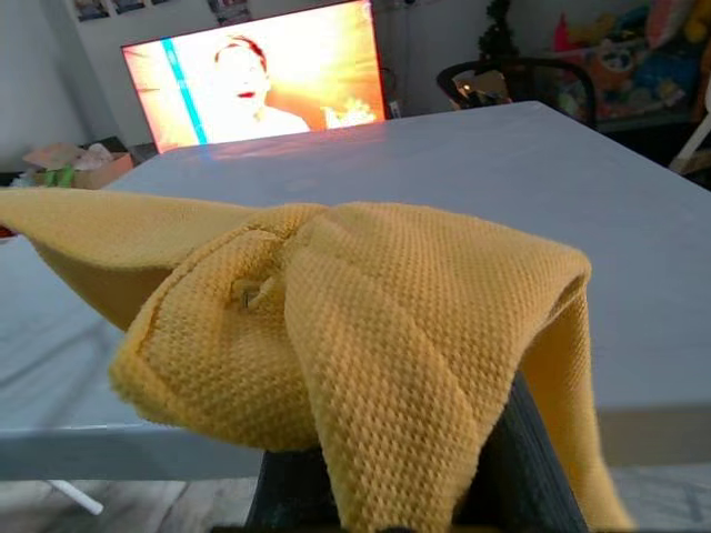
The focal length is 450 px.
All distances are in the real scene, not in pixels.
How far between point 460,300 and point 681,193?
427mm

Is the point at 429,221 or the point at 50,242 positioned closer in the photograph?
the point at 429,221

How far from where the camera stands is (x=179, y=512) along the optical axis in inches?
41.17

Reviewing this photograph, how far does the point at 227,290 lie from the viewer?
0.217 ft

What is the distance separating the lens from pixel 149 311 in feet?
0.207

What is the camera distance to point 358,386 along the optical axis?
0.178 feet

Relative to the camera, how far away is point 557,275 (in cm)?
7.0

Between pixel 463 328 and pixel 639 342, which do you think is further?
pixel 639 342

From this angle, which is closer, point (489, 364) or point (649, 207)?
point (489, 364)

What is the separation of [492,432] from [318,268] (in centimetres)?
3.3

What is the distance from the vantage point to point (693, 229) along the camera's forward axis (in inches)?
12.95

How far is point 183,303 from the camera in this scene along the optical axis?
6.3 cm

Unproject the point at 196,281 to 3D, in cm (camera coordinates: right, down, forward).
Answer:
(-2.4, 0.3, 6.6)

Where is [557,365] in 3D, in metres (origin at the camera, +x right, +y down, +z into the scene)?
(0.042, 0.022, 0.094)

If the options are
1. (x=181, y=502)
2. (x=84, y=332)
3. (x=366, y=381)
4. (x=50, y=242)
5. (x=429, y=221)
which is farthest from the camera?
(x=181, y=502)

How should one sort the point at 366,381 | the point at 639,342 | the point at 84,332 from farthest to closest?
the point at 84,332, the point at 639,342, the point at 366,381

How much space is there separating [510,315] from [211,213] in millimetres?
73

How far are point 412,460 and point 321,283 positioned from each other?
0.025m

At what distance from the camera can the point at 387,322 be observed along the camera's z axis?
0.057 m

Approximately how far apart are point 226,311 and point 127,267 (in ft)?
0.135

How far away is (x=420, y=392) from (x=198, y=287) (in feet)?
0.115

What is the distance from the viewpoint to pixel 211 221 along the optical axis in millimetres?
101

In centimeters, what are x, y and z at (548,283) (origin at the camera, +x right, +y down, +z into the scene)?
(2.9, 0.3, 6.8)
